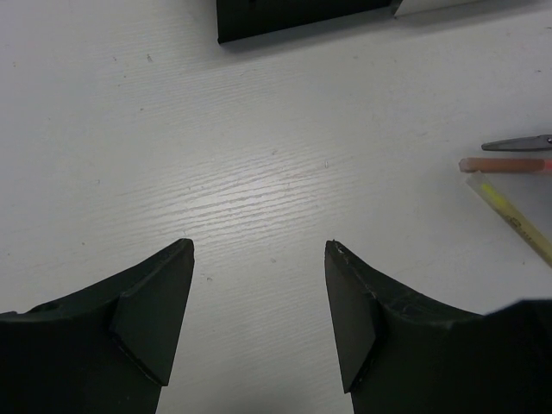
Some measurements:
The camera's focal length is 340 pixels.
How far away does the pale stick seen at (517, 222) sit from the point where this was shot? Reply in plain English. From where the picture was taken, the pale stick seen at (517, 222) is about 307 millimeters away.
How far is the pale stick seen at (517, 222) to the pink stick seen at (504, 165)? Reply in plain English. The actual distance between the pale stick seen at (517, 222) and the pink stick seen at (504, 165) is close to 55 millimeters.
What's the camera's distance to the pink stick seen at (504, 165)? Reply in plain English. The estimated depth of the pink stick seen at (504, 165) from the camera is 317 millimeters.
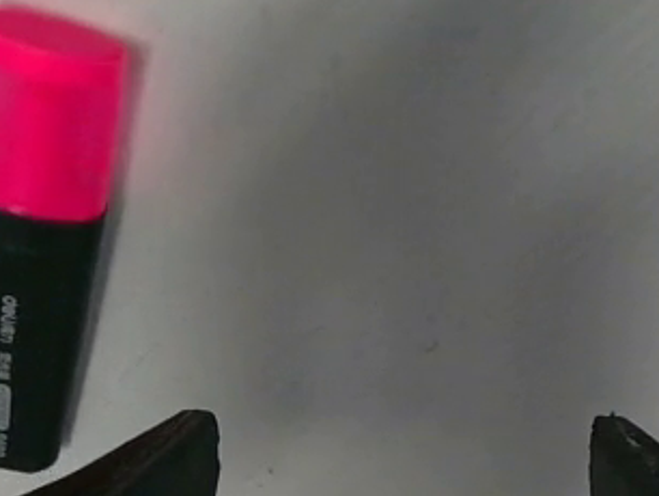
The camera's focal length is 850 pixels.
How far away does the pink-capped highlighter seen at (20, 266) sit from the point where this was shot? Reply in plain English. From where the picture was taken, the pink-capped highlighter seen at (20, 266) is about 169 millimeters away.
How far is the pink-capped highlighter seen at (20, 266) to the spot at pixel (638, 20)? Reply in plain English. The actual distance between the pink-capped highlighter seen at (20, 266) and the spot at pixel (638, 20) is close to 125 millimeters.
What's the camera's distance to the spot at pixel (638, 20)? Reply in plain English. The estimated depth of the spot at pixel (638, 20) from the camera is 156 millimeters.
